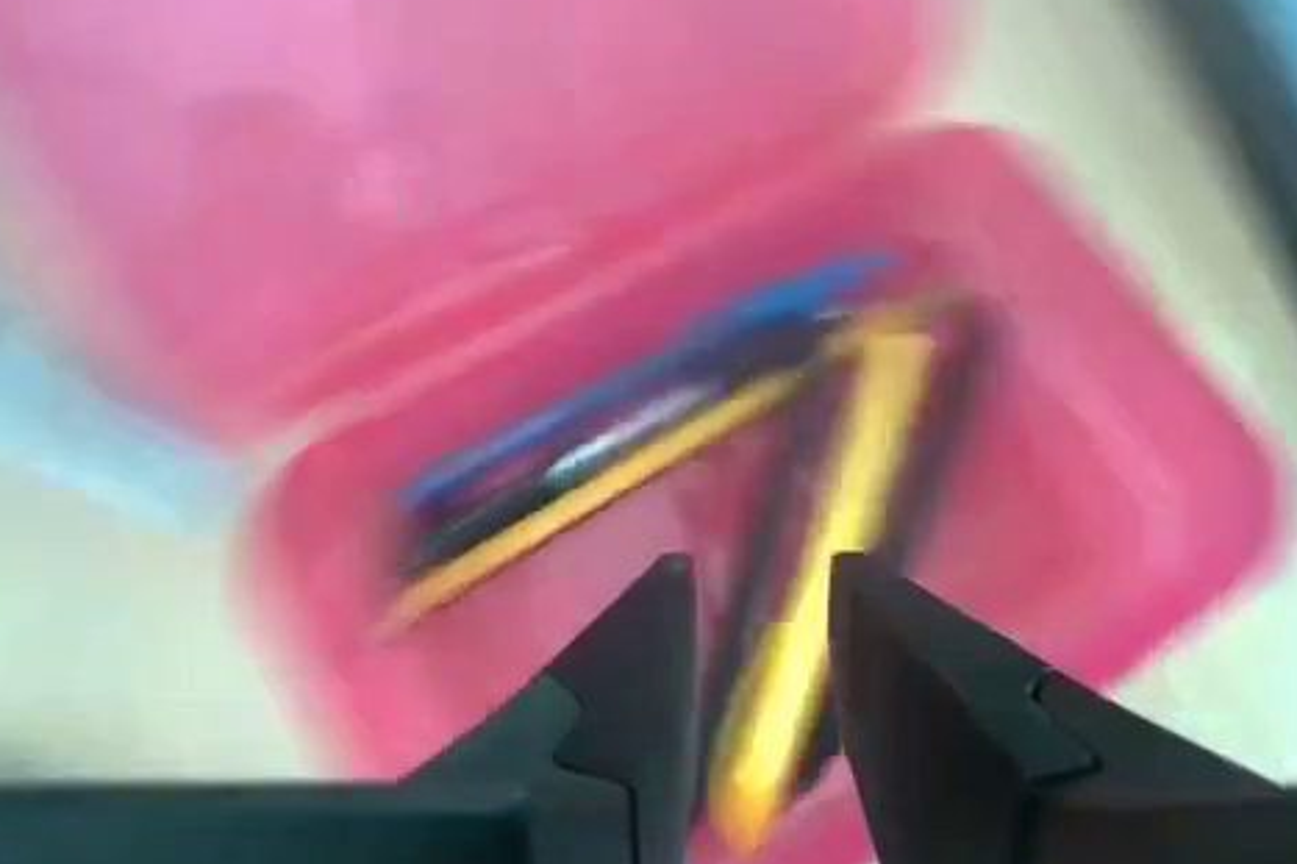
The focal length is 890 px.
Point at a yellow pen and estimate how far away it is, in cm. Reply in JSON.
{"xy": [779, 701], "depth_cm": 20.2}
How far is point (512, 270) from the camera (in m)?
0.233
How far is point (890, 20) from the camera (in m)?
0.249
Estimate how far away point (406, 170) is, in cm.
24.0
